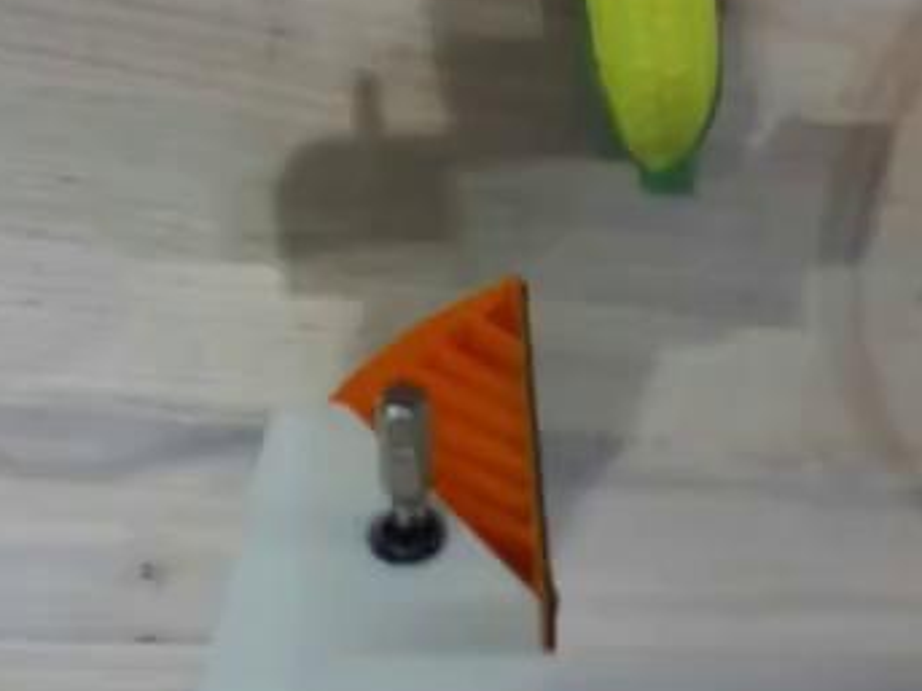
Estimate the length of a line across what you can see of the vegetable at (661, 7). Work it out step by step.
Real size: about 3.7 cm
Endpoints: (583, 18), (717, 0)
Size in pixels = sqrt((717 - 583)^2 + (18 - 0)^2) = 135 px
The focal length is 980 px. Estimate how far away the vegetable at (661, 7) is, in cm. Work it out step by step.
Depth = focal length * real size / size in pixels = 980 * 3.7 / 135 = 26.9 cm
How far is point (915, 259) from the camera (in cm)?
32.8
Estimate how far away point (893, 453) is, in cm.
34.8
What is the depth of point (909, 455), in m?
0.350
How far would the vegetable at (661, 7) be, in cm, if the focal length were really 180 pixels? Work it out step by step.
Depth = focal length * real size / size in pixels = 180 * 3.7 / 135 = 4.9 cm
